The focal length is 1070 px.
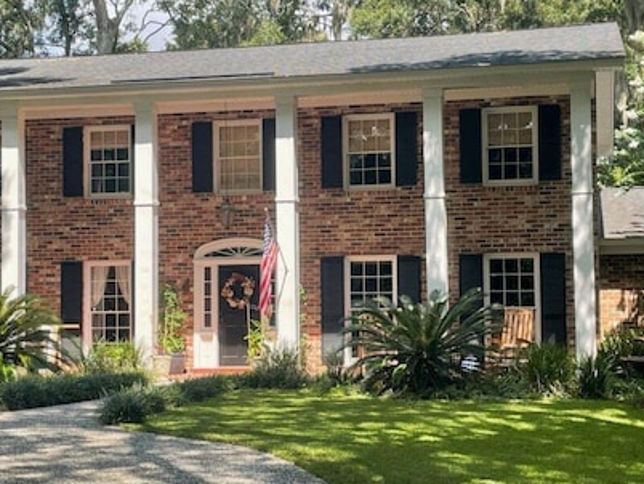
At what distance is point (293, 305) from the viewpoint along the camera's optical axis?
56.1 ft

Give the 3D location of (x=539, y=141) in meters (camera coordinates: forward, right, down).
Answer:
(18.46, 3.69, -1.70)

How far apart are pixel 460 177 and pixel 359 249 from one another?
215 cm

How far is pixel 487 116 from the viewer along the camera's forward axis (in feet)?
61.4

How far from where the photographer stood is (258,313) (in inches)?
758

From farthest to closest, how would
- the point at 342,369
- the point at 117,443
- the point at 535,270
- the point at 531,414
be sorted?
the point at 535,270 > the point at 342,369 > the point at 531,414 > the point at 117,443

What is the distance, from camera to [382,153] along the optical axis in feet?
62.7

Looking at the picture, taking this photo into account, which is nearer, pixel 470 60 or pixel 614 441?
pixel 614 441

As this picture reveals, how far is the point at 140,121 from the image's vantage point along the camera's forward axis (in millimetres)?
17862

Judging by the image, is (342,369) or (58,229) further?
(58,229)

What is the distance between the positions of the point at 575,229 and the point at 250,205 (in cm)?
601

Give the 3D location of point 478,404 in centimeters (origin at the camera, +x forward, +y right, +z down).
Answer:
(1327, 192, 200)

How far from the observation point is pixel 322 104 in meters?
18.9

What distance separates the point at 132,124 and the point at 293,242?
4.40 m

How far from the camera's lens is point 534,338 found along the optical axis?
18.2 meters

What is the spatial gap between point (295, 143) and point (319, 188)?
1759mm

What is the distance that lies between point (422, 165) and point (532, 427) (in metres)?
8.23

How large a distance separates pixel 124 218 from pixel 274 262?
3910mm

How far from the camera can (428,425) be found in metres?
11.2

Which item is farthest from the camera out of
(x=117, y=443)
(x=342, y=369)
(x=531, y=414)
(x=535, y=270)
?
(x=535, y=270)

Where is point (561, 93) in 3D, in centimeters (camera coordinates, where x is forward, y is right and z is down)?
(1836, 405, -251)

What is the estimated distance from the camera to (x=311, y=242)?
19.1 m

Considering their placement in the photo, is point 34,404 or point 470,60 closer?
point 34,404
